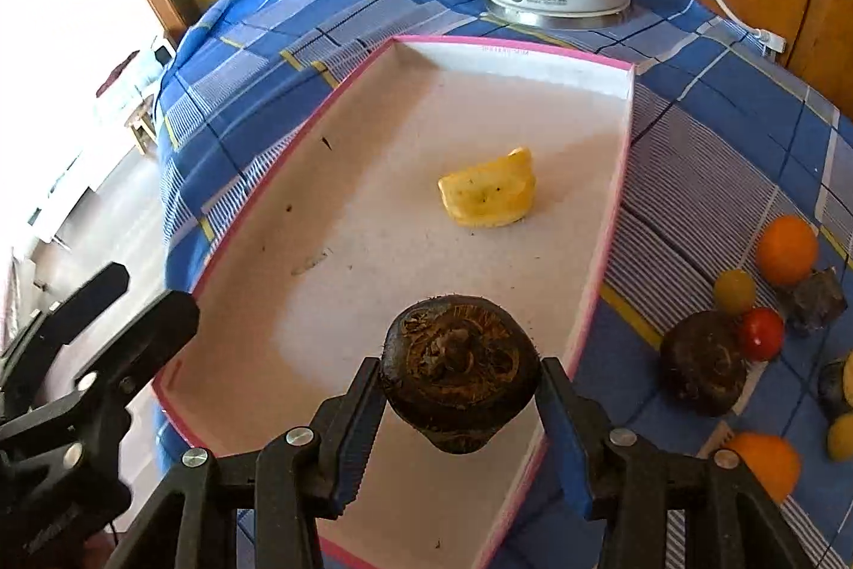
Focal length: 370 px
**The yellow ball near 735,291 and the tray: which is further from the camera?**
tray

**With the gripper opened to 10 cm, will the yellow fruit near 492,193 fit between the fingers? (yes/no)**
Yes.

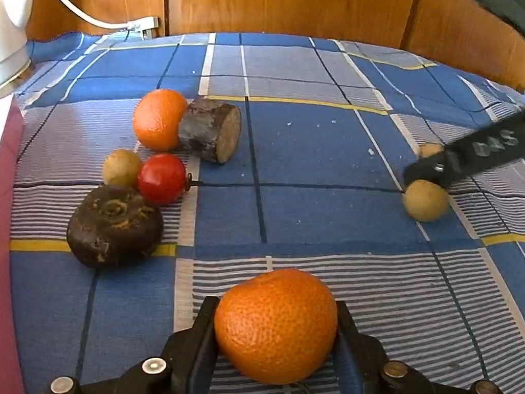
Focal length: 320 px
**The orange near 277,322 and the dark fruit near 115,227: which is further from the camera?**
dark fruit

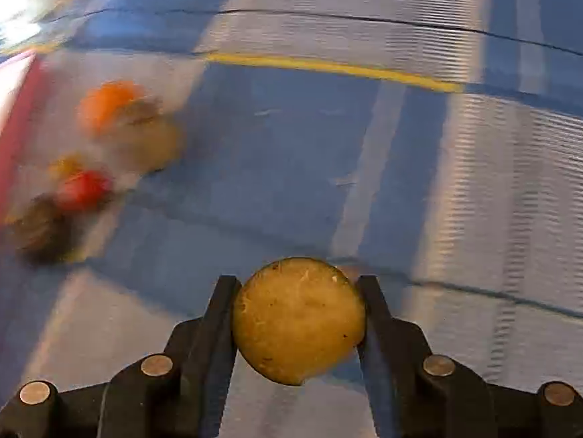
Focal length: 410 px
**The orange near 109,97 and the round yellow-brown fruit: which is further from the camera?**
orange

